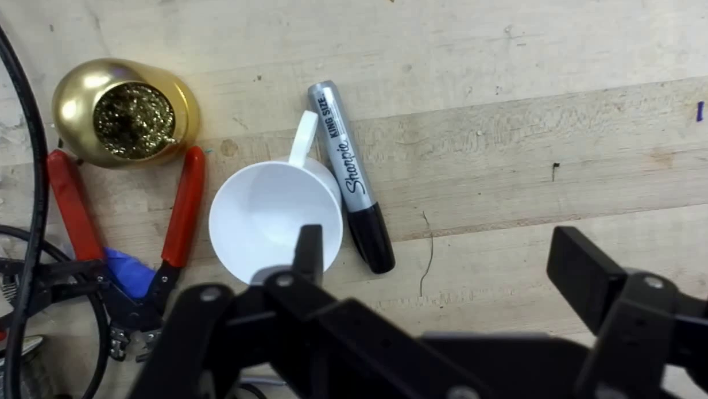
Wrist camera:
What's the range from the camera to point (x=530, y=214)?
roughly 311 mm
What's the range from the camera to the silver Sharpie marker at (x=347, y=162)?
roughly 284 mm
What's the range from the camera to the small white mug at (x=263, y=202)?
roughly 297 mm
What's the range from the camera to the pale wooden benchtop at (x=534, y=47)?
roughly 289 mm
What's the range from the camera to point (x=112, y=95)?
roughly 235 mm
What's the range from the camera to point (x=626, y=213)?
roughly 311 mm
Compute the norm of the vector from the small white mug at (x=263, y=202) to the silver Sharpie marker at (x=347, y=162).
roughly 66 mm
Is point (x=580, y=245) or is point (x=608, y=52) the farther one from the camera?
point (x=608, y=52)
